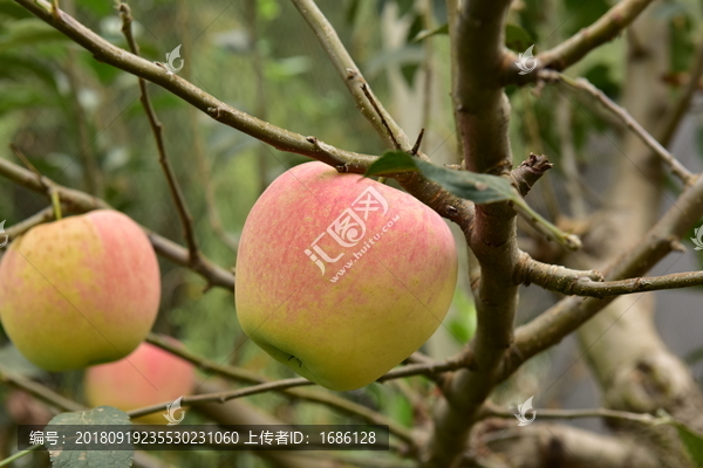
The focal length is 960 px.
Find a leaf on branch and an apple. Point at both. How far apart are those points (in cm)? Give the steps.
Leaf on branch: at (472, 190), depth: about 29.6 cm
Apple: at (341, 274), depth: about 35.6 cm
Difference in the image plane: about 5.0 cm
Depth difference = 35.6 - 29.6 = 6.0 cm
Straight-line distance = sqrt(difference in the image plane^2 + depth difference^2) = sqrt(5.0^2 + 6.0^2) = 7.8 cm
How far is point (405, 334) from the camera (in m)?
0.37
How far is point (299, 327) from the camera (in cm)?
36.1
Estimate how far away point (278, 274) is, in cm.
36.3
